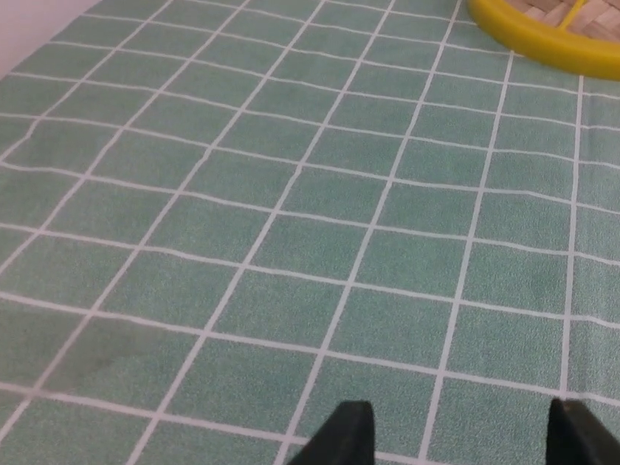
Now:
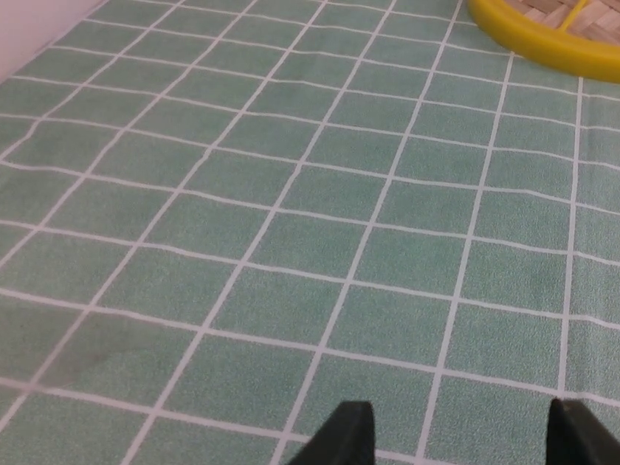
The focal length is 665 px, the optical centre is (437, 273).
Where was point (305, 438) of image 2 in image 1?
[306, 440]
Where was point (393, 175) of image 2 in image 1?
[394, 177]
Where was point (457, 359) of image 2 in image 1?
[459, 360]
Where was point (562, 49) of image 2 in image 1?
[562, 48]
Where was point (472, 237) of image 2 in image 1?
[472, 239]
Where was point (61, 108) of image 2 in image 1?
[60, 106]
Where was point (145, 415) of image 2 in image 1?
[148, 419]
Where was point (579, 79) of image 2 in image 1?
[580, 77]
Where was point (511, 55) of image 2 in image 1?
[512, 54]
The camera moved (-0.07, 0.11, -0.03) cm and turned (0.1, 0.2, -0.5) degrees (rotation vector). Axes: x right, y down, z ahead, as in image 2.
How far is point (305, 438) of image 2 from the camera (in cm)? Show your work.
In image 1: (306, 440)
Lens distortion: small
Without the rotation = (306, 440) rotated by (-0.1, -0.2, 0.5) degrees = (302, 440)
Shift in x = 302 - 305 = -3 px, too small to triangulate
Depth by eye ≈ 23.7 cm
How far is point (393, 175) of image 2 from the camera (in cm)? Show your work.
In image 1: (394, 177)
Lens distortion: small
Without the rotation = (394, 177) rotated by (-0.1, -0.2, 0.5) degrees = (393, 178)
Shift in y = 178 - 175 = 3 px, too small to triangulate
Depth by eye ≈ 35.2 cm
